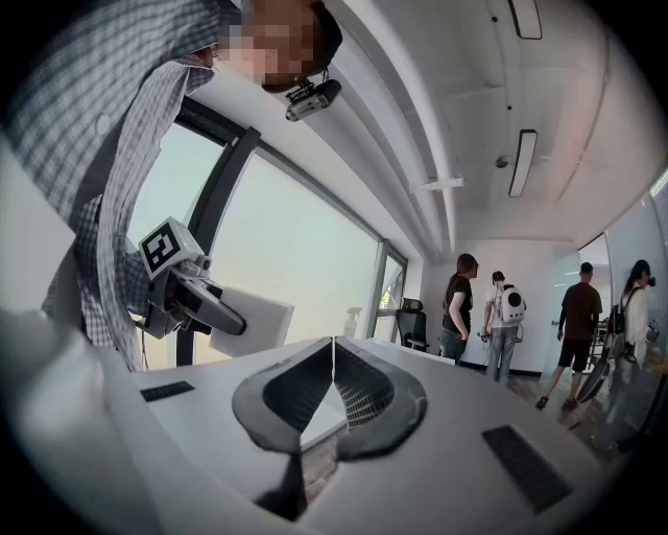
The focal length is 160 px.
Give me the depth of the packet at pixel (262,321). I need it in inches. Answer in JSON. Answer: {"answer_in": 7.2}
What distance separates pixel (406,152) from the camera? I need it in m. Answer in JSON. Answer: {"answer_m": 0.861}
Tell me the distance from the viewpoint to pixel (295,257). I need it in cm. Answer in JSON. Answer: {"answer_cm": 107.7}
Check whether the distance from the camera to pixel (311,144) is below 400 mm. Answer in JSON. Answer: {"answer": false}
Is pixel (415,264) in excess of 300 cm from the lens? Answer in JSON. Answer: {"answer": false}
